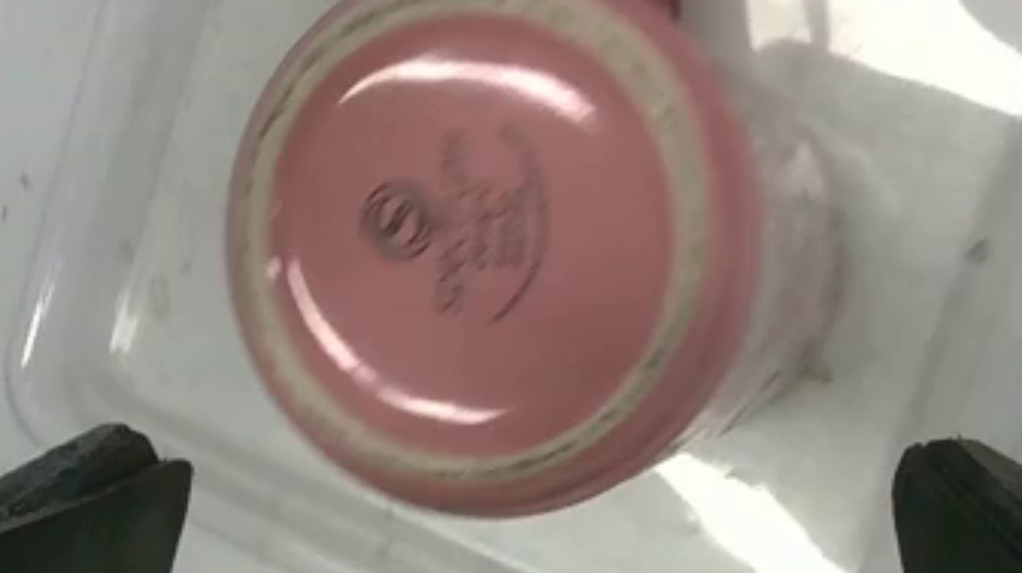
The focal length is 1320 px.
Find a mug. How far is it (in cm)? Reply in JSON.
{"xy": [526, 213], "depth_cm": 19.4}
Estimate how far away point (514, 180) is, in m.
0.195
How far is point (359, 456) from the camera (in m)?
0.201
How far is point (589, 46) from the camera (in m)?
0.189
